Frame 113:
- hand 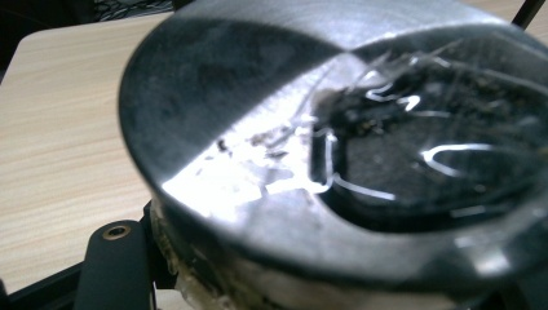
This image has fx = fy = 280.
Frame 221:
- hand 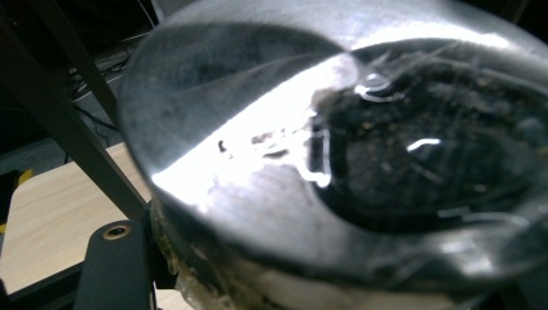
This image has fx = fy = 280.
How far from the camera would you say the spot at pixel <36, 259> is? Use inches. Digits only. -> 11.2
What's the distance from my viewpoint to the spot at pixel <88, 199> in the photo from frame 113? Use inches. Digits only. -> 7.6
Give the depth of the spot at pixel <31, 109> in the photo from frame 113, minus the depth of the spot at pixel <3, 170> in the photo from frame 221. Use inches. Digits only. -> -39.3
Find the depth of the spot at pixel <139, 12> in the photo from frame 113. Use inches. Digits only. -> 65.5
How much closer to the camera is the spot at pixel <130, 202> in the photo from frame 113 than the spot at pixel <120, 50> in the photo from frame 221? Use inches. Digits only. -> 64.4
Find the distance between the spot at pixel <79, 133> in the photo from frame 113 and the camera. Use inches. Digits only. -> 9.3
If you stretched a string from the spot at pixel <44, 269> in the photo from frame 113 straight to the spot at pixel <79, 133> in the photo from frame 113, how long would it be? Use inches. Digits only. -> 4.6
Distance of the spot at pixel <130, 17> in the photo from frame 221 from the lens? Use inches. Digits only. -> 67.9
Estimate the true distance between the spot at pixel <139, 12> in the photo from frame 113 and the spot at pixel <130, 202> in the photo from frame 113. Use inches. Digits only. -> 73.2
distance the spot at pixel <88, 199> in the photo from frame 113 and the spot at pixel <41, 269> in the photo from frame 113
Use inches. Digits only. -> 1.9
